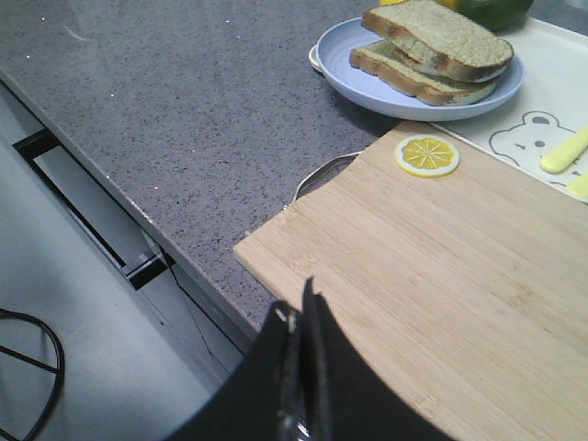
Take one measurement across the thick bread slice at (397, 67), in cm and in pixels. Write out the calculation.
True size ~ 15.1 cm
Edges: (351, 51), (481, 98)
Size in the image = sqrt((481 - 351)**2 + (98 - 51)**2) = 138 px
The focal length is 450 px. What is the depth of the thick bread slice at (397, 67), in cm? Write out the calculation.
Distance = focal length * true size / size in the image = 450 * 15.1 / 138 = 49.2 cm
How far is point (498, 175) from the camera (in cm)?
40.6
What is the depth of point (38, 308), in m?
1.387
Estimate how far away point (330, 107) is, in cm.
51.4
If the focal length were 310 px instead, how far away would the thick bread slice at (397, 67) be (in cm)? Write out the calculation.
Distance = focal length * true size / size in the image = 310 * 15.1 / 138 = 33.9 cm
